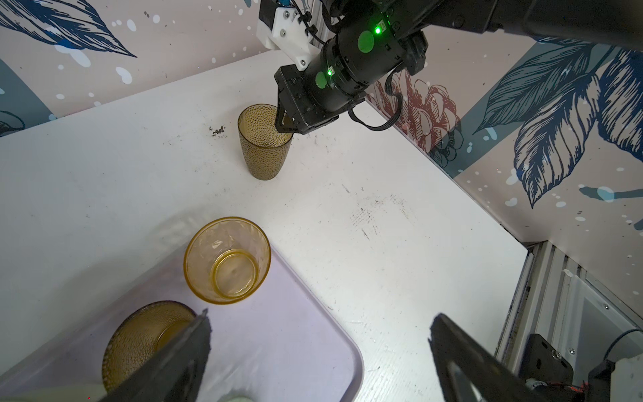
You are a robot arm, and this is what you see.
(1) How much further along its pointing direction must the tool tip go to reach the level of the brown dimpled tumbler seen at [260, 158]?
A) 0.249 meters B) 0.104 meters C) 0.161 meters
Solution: A
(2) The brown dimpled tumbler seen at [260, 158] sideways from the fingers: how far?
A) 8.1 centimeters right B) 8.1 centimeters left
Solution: B
